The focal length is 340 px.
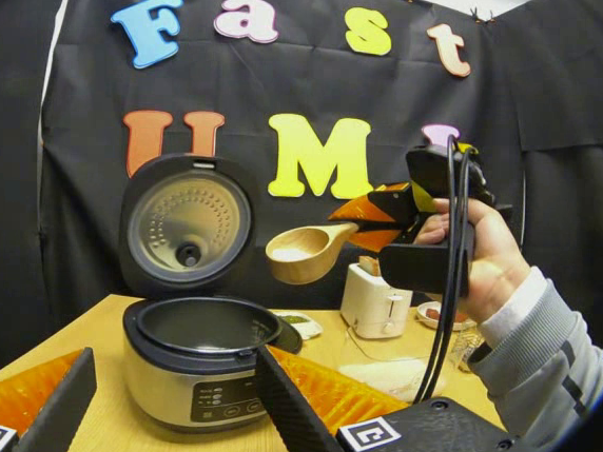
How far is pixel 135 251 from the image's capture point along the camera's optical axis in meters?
0.445

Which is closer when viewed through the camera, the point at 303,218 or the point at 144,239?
the point at 144,239

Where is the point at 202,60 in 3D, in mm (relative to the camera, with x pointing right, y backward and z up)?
(-294, -978, 637)

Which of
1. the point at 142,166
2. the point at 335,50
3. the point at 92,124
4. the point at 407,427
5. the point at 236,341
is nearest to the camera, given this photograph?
the point at 407,427

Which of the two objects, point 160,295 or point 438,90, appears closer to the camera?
point 160,295

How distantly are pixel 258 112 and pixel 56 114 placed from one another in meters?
0.687

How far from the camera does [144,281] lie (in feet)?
1.536

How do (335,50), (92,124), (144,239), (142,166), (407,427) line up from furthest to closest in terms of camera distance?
(335,50) > (92,124) > (144,239) > (142,166) > (407,427)

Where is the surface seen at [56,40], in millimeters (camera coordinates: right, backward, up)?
(-816, -796, 782)

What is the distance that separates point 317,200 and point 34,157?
938mm

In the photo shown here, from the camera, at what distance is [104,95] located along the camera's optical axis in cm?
89.5

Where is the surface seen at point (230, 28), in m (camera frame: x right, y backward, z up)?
(-0.192, -0.983, 0.785)

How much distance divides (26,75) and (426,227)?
3.829ft

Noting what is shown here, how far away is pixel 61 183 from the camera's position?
2.844ft

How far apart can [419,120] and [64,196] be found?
1280mm

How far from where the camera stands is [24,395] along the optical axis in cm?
7.2

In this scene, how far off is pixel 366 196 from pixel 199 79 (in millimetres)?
904

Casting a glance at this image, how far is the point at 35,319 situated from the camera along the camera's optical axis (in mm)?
814

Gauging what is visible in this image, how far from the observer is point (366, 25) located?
109.6 centimetres

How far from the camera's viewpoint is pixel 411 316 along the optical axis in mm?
932

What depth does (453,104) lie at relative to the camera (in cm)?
117.4

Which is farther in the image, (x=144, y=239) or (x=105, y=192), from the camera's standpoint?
(x=105, y=192)

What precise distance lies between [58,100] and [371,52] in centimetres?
115.4
